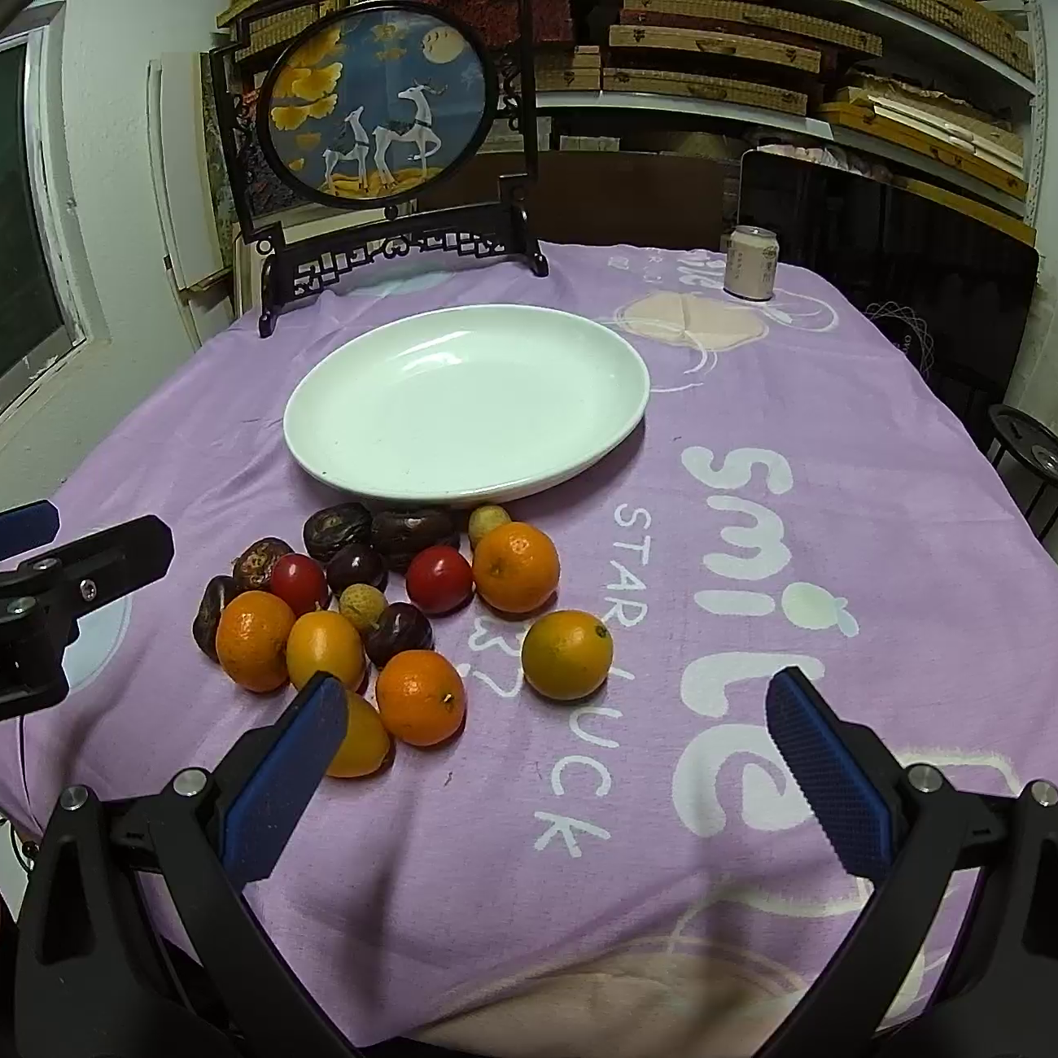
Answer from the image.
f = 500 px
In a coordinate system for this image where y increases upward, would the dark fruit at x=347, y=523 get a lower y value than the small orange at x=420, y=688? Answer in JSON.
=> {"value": "no"}
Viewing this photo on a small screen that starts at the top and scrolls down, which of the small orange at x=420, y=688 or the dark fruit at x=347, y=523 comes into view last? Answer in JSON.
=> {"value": "the small orange"}
